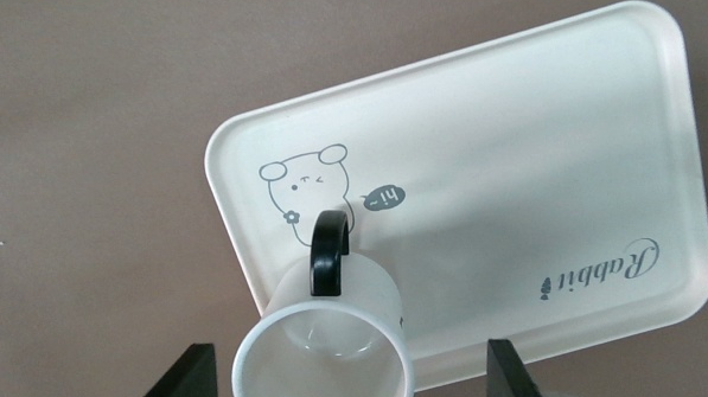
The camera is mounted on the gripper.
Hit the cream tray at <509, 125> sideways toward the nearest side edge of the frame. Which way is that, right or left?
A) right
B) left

A) right

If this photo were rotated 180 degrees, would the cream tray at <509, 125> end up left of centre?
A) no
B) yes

B) yes

